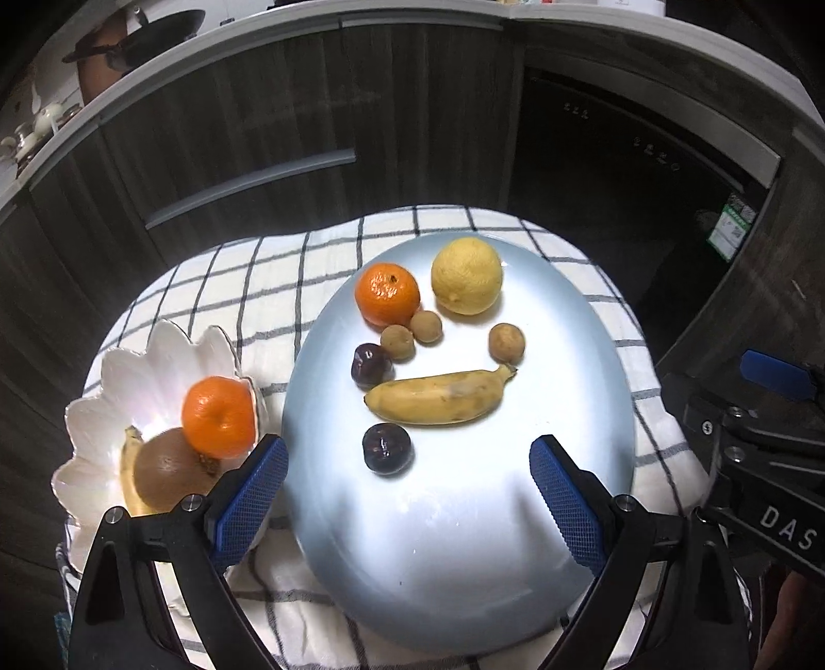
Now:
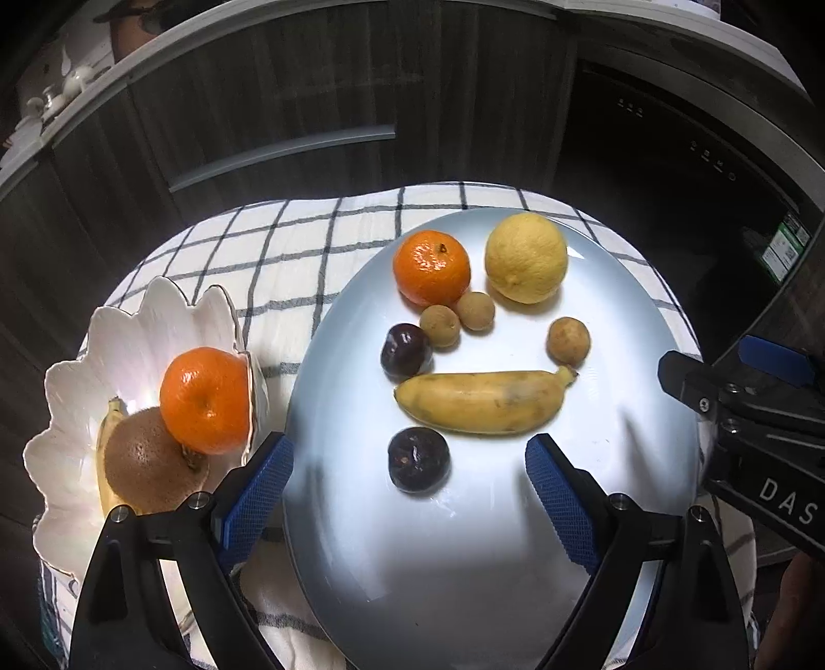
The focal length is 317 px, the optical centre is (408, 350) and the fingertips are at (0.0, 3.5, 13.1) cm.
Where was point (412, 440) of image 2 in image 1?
[380, 433]
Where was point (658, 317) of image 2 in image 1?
[590, 312]
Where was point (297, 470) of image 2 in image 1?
[293, 467]
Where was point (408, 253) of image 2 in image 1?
[366, 285]
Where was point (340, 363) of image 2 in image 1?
[319, 378]
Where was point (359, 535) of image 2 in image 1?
[346, 514]
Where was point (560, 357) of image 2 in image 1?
[499, 357]
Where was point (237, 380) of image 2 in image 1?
[243, 399]
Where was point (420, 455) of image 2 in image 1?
[387, 444]
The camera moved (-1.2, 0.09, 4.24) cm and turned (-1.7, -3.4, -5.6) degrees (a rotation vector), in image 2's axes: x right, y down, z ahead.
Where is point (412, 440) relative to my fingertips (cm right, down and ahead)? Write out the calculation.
Same point in image 1: (380, 433)
Lens distortion: too large to triangulate
Estimated depth ≈ 13.4 cm
Right of the camera = (x − centre x) × depth ÷ focal length = (412 − 408) × 13.4 ÷ 317 = 0.2 cm
Down from the camera = (y − centre y) × depth ÷ focal length = (440 − 350) × 13.4 ÷ 317 = 3.8 cm
From the fingertips = (right, down, depth) − fingertips = (0.2, 3.8, 13.4) − (0.0, 3.5, 13.1) = (0.2, 0.3, 0.3) cm
Between the fingers? yes
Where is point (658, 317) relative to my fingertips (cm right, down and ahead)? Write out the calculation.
Same point in image 1: (590, 312)
Lens distortion: too large to triangulate
Estimated depth ≈ 16.5 cm
Right of the camera ≈ 17.0 cm
Down from the camera ≈ -2.2 cm
From the fingertips = (right, down, depth) − fingertips = (17.0, -2.2, 16.5) − (0.0, 3.5, 13.1) = (17.0, -5.7, 3.4) cm
Between the fingers? no
